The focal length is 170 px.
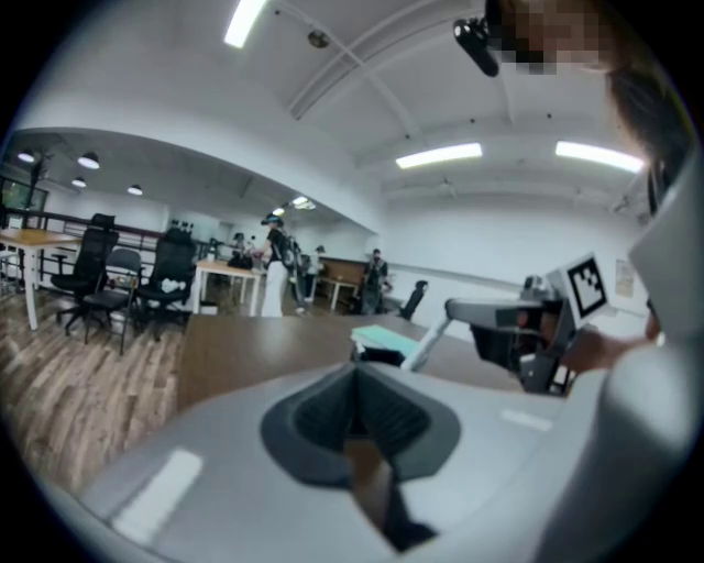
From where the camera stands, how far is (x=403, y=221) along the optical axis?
3.66 meters

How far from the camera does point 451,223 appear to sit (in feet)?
9.67

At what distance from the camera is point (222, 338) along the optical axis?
1.240 feet

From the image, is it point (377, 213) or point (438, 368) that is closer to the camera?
point (438, 368)

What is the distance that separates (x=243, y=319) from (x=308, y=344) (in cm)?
26.9

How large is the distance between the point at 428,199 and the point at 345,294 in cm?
310.3

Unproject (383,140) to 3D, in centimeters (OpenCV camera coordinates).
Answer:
(51.3, -249.5, 236.9)

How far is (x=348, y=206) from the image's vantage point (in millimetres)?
3138

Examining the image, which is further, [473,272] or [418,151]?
[473,272]

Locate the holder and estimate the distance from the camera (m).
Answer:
(381,354), 0.261 m

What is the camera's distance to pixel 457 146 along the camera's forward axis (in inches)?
60.11

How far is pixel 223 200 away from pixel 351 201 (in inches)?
171.36

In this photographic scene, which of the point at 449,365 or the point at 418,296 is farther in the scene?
the point at 418,296

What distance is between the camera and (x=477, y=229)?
2612 millimetres

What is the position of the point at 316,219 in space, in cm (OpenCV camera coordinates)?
(-134.3, -222.1, 559.4)

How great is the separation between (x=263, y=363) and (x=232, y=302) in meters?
2.99

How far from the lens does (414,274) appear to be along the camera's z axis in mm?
3446

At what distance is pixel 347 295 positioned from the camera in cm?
442.7
